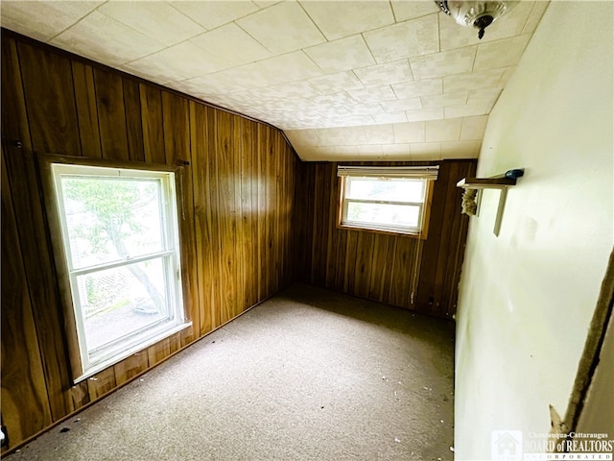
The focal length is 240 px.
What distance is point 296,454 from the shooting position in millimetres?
1469

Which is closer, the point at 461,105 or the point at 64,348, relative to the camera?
the point at 64,348

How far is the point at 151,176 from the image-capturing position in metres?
1.93

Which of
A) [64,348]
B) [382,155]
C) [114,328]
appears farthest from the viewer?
[382,155]

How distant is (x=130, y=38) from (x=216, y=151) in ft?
3.67

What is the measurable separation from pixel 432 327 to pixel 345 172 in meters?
2.25

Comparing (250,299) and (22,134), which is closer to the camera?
(22,134)

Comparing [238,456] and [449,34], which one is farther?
[238,456]

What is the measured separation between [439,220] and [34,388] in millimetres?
3761

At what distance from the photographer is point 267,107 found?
7.49ft

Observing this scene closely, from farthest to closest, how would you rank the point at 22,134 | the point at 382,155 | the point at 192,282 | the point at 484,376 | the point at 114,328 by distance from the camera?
the point at 382,155 > the point at 192,282 > the point at 114,328 > the point at 22,134 > the point at 484,376

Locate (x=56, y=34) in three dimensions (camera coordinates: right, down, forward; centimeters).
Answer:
(-126, -99, 123)

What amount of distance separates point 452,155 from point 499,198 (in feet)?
6.03

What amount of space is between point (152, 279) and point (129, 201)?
2.25 feet

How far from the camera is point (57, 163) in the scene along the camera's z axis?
142cm

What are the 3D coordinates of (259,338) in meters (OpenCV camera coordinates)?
(-0.50, 1.14, 2.58)

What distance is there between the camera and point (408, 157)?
118 inches

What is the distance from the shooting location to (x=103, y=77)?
61.2 inches

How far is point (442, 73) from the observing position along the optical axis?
1467 mm

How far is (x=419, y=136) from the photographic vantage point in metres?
2.58

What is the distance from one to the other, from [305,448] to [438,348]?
1.74 meters

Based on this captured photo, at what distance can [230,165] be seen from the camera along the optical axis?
2.53 meters

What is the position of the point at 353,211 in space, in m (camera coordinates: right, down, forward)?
(0.69, -0.28, 3.62)
